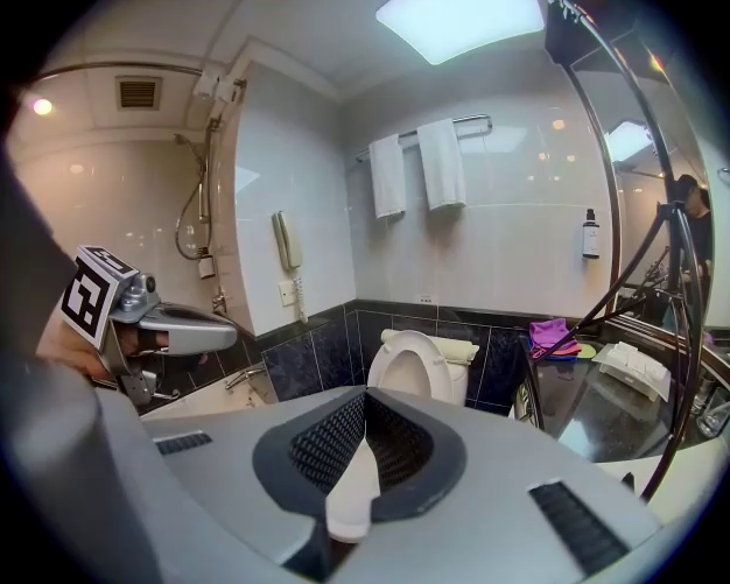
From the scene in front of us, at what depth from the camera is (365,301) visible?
963 millimetres

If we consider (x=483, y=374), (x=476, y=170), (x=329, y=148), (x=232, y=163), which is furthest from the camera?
(x=329, y=148)

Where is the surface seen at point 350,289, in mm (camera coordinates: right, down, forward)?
(-80, -13, 959)

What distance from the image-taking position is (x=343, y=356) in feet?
3.078

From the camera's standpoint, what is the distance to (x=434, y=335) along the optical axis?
76.8 centimetres

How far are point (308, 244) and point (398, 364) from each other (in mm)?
624

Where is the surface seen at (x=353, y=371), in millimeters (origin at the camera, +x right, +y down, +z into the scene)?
(-69, 487, 1020)

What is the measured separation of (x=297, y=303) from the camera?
0.669 metres

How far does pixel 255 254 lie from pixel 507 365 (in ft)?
3.524

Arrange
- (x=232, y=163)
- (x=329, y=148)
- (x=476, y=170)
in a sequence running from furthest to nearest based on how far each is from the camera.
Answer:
1. (x=329, y=148)
2. (x=476, y=170)
3. (x=232, y=163)

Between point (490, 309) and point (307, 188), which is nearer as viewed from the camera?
point (490, 309)

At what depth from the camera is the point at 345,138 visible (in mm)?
809

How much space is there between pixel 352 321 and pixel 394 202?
649 millimetres

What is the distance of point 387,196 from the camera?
665 mm

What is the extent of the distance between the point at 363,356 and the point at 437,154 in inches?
43.10

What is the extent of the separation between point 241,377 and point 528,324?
148.3 centimetres

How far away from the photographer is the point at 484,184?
524 millimetres

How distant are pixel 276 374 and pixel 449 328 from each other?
75.0cm

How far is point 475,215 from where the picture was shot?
1.876 feet

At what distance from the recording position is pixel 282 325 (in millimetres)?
645

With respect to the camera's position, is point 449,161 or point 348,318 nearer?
point 449,161

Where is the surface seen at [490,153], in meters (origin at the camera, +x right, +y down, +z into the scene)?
(0.462, -0.523, 0.477)

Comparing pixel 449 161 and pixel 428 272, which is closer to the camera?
pixel 449 161
